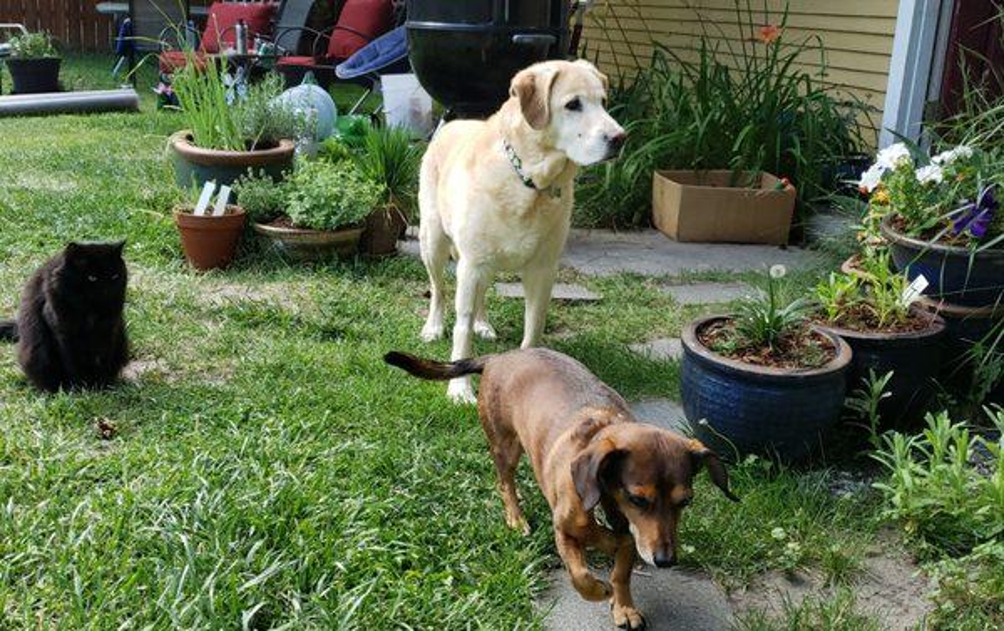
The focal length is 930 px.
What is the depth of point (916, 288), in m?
3.333
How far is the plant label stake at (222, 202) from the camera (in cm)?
496.1
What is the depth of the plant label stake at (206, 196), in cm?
496.5
